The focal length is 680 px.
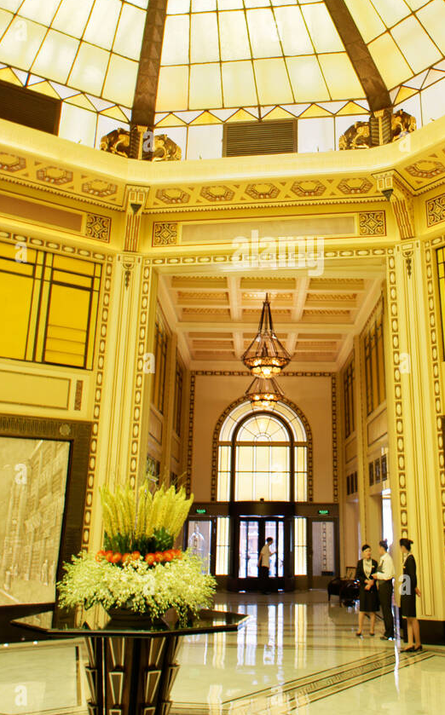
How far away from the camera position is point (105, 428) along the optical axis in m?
10.1

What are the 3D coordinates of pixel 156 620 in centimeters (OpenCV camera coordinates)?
(-38, 153, 418)

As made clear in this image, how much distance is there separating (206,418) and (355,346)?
538 centimetres

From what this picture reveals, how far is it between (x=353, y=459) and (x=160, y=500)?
1484cm

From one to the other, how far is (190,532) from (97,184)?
12942mm

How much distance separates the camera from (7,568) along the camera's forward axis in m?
9.27

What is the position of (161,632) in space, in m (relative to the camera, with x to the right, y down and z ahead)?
(-0.32, 1.50, 3.92)

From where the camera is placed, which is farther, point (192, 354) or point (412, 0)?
point (192, 354)

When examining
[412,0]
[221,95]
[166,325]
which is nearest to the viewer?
[412,0]

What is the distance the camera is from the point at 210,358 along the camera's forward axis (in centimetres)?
2081

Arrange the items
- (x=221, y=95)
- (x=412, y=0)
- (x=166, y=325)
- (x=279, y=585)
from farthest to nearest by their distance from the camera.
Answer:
(x=279, y=585), (x=166, y=325), (x=221, y=95), (x=412, y=0)

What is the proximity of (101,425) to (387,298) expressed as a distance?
15.2ft

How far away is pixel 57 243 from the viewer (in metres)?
10.3

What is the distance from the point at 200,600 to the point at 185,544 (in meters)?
16.5

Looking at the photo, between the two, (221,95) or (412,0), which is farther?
(221,95)

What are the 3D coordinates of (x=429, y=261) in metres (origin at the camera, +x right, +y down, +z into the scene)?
(3.04, -1.42, 9.64)

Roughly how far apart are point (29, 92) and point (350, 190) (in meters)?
4.98

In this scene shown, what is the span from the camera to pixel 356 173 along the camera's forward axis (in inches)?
370

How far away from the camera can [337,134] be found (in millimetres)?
10175

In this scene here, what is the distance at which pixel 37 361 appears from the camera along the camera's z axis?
389 inches

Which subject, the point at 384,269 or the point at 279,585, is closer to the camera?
the point at 384,269

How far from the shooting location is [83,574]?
4.21m

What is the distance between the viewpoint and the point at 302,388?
20880mm
